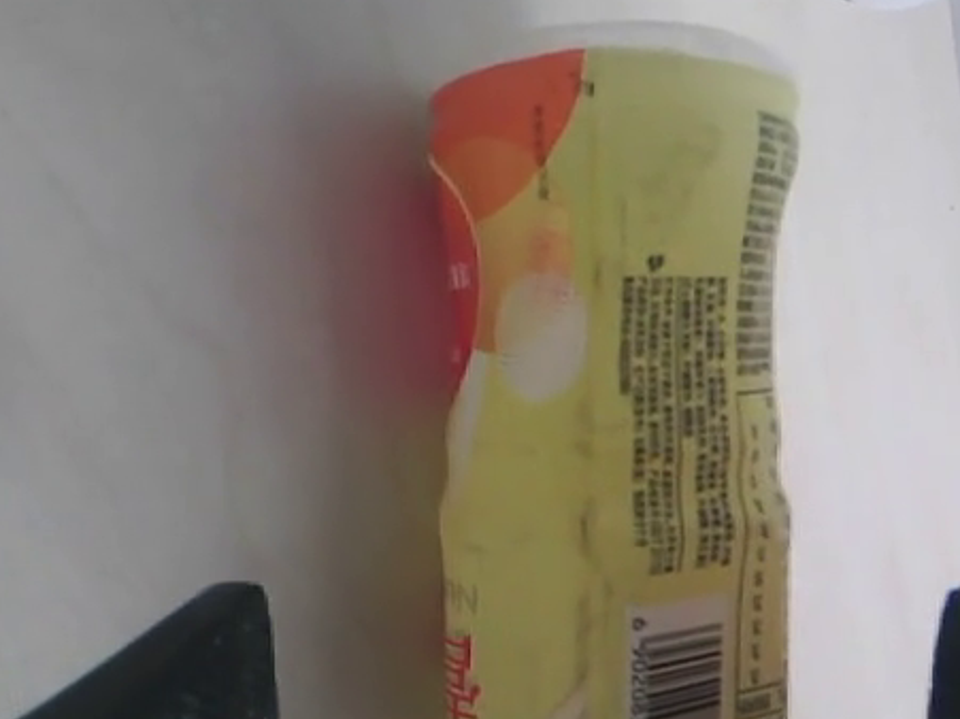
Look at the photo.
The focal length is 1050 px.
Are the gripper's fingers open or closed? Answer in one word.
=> Open
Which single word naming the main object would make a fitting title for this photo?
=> Bottle
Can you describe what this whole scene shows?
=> A plastic bottle with a yellow-green wrapper, red and orange patches, small dark print and a barcode rests on a pale surface. Dark gripper fingers show at the lower left and right edges of the view. A soft reddish shadow falls to the left of the bottle.
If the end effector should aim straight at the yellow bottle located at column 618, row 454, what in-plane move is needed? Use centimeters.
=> Jog 0.2cm right and 0.5cm up.
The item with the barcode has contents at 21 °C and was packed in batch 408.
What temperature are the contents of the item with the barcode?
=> The contents are at 21 °C.
